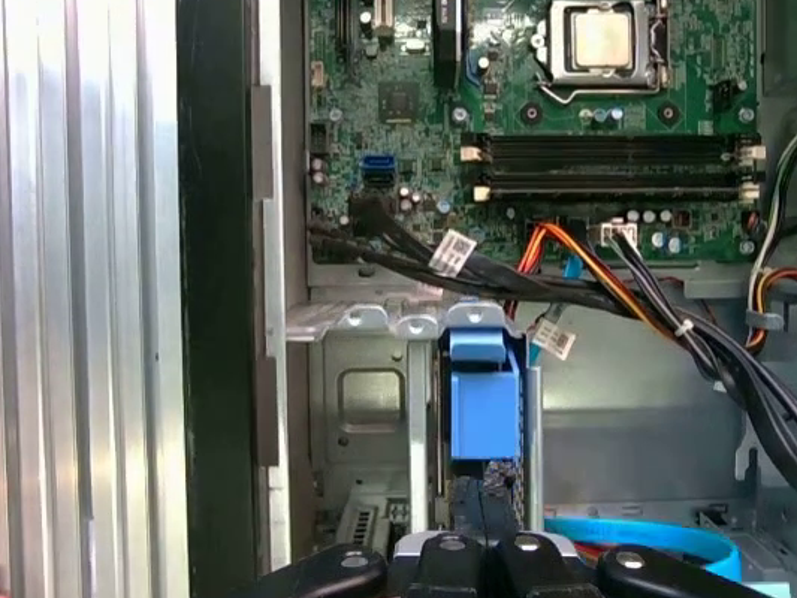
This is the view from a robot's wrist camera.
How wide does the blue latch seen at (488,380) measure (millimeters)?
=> 22 millimeters
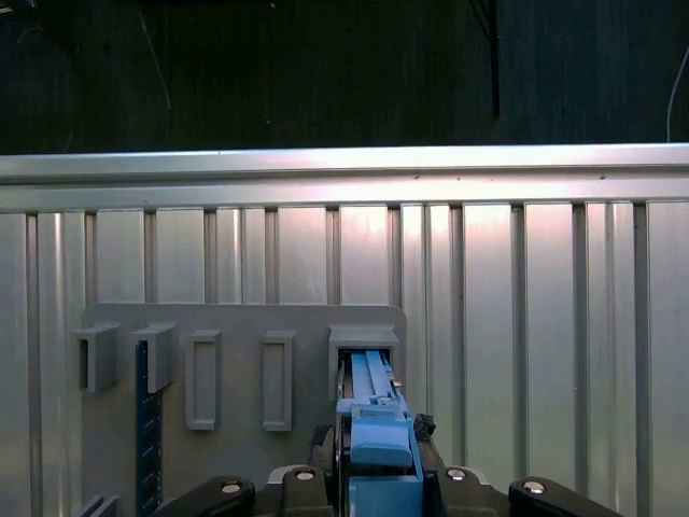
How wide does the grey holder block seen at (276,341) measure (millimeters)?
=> 18 millimeters
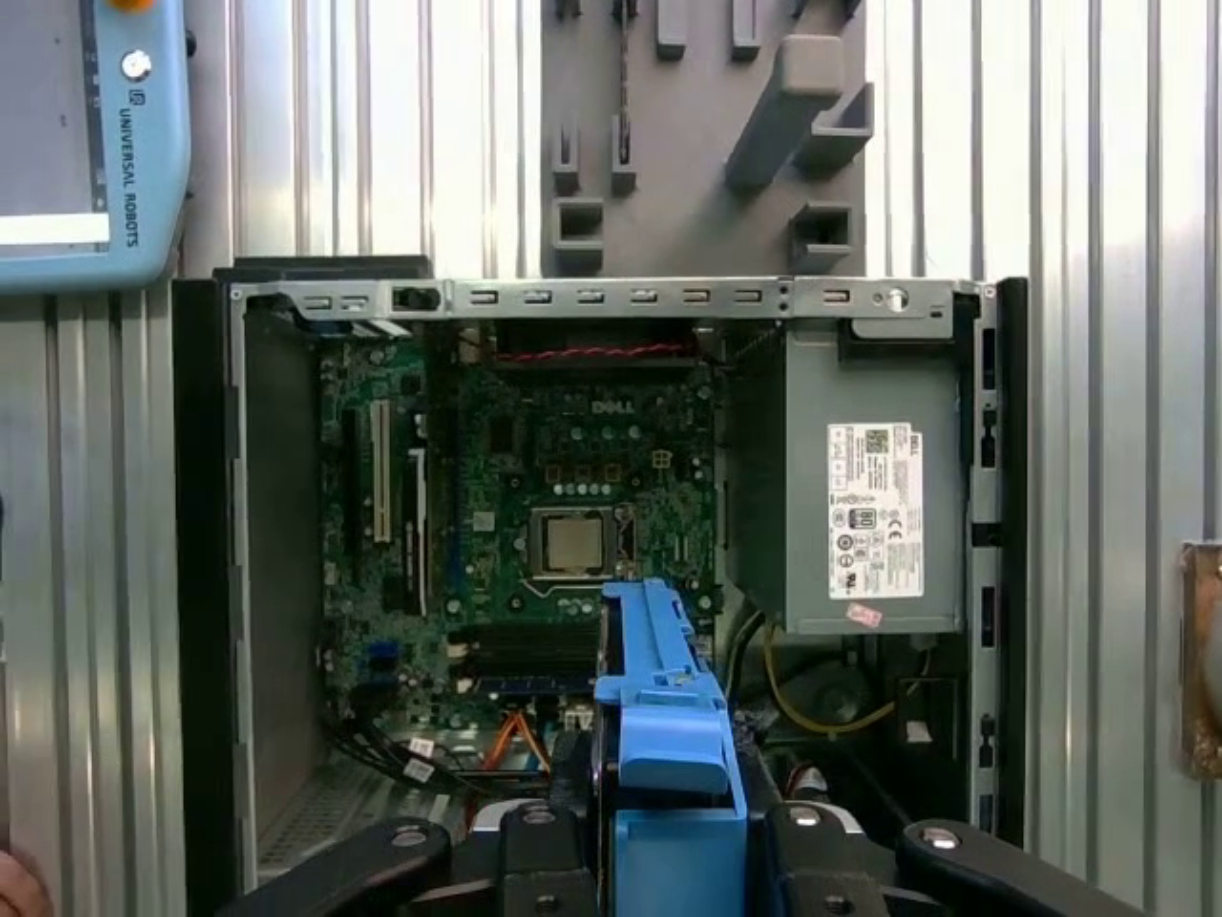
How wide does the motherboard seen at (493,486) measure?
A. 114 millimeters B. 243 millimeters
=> B
